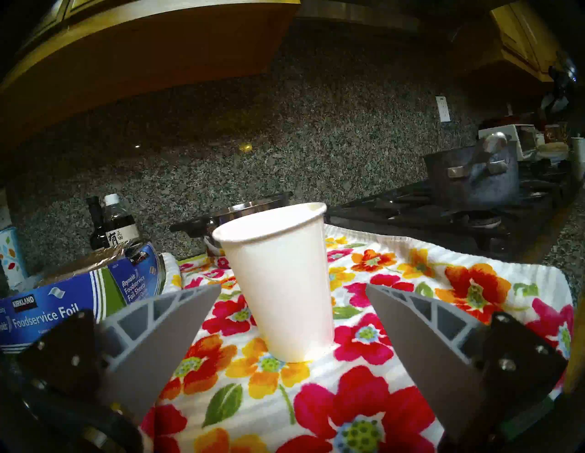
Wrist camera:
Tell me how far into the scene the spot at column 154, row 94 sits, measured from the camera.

About 515 mm

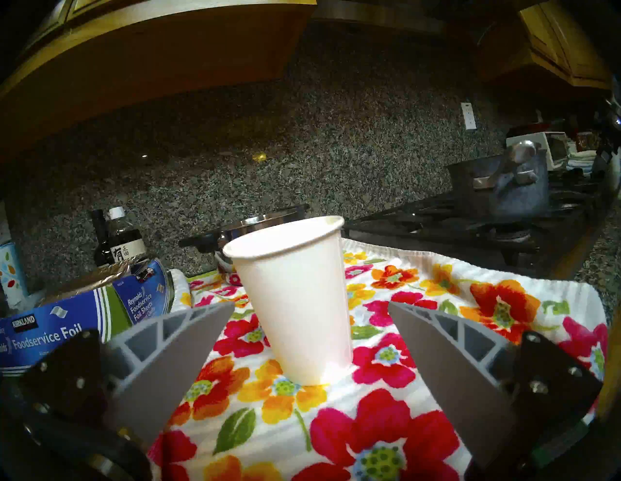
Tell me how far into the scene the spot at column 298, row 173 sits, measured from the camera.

About 650 mm

